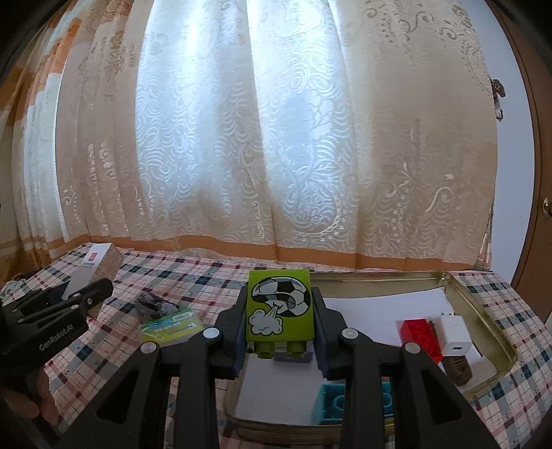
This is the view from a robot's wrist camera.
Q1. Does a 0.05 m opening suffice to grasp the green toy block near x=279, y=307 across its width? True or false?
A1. True

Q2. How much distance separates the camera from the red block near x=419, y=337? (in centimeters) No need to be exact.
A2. 17 cm

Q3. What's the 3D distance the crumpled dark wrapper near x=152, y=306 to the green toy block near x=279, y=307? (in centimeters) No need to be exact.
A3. 20 cm

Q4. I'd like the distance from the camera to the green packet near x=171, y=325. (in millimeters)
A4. 202 mm

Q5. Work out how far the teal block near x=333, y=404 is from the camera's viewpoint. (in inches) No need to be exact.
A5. 4 in

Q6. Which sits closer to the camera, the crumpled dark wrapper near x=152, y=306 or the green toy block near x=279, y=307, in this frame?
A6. The green toy block

